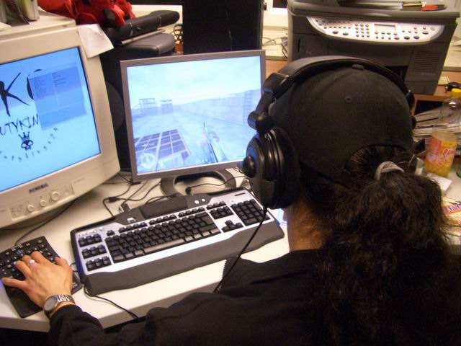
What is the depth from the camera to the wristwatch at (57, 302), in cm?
95.8
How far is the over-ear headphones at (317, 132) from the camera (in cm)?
60.2
